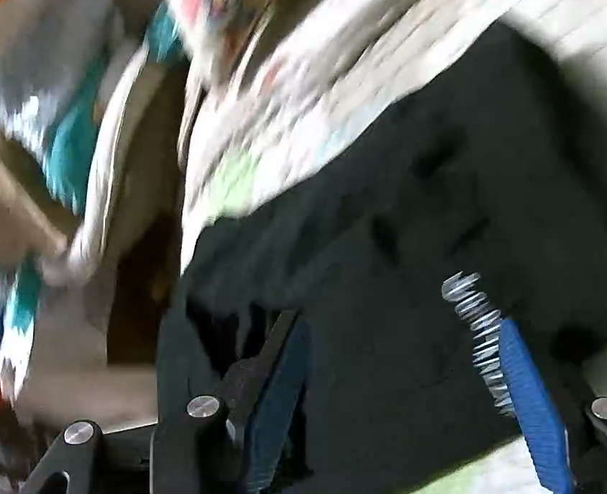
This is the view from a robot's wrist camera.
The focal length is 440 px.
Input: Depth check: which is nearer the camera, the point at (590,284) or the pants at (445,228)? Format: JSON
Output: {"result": "point at (590,284)"}
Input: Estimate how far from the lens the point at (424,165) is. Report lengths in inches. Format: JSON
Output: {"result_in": 7.0}
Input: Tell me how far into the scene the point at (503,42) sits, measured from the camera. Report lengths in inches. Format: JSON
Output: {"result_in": 6.0}
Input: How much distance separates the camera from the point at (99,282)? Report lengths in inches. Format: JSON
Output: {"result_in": 50.3}
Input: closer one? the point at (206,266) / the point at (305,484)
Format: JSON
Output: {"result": "point at (305,484)"}
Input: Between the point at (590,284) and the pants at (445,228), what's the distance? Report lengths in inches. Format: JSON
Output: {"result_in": 2.6}
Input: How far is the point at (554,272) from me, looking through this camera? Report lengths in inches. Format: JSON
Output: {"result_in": 4.9}
